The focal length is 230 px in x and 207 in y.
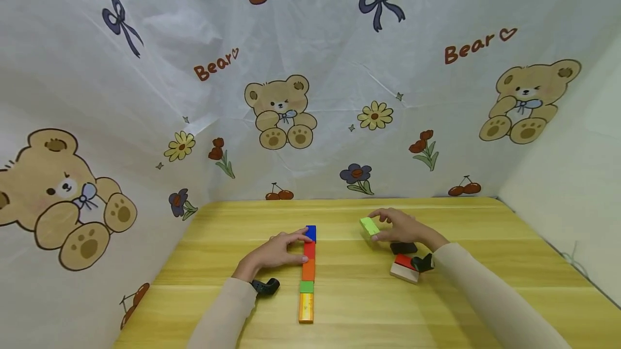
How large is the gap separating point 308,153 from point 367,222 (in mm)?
276

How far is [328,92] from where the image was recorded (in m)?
0.58

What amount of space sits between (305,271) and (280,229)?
0.16 meters

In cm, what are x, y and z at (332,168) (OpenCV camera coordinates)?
(7.6, -2.2, 71.1)

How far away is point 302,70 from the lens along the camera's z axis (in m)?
0.55

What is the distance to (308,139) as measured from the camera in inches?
26.15

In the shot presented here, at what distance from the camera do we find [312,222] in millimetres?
690

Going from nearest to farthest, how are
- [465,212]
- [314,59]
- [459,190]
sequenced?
[314,59]
[465,212]
[459,190]

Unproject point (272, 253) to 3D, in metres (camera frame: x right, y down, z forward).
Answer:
(-0.084, 0.209, 0.540)

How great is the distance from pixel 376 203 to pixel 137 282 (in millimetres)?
672

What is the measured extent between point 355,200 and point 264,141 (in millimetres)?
371

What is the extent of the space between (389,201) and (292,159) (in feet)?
1.18

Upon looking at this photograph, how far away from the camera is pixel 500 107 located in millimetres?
589

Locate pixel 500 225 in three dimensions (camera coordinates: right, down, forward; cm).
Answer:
(51.6, 15.3, 60.9)

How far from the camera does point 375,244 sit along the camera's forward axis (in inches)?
24.30

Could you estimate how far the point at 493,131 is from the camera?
63.2 cm

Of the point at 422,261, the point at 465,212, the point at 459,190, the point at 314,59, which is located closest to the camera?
the point at 422,261

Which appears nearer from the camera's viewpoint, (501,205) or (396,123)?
(396,123)

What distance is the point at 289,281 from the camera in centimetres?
53.2

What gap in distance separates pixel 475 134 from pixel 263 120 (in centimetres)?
58.9

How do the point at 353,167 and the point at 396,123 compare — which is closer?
the point at 396,123

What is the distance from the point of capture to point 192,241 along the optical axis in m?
0.64

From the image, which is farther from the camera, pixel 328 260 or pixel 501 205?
pixel 501 205
